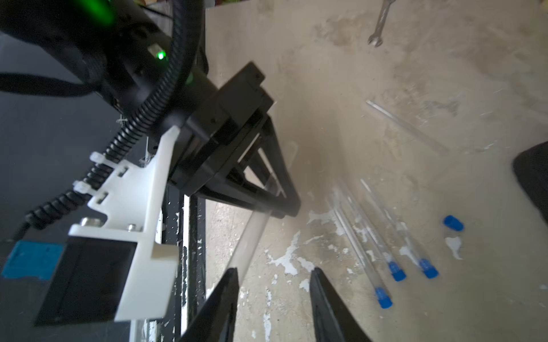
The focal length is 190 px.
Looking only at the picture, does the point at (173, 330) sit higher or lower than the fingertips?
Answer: lower
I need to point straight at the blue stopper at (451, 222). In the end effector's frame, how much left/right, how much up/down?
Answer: 26.1cm right; 10.1cm down
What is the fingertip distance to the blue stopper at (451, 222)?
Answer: around 32.1cm
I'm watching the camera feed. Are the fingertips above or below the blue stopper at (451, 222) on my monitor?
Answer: below
